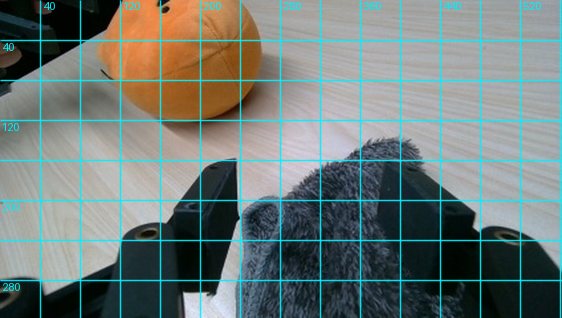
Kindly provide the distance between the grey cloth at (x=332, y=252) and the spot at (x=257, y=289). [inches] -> 1.3in
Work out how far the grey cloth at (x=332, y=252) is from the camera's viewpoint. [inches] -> 4.7in
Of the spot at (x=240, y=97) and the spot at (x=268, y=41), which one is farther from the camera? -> The spot at (x=268, y=41)
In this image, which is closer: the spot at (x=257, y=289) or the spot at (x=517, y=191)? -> The spot at (x=257, y=289)
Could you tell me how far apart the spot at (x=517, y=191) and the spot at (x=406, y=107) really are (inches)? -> 3.5in
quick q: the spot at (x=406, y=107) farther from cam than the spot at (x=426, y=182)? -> Yes
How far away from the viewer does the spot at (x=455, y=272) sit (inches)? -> 2.7in
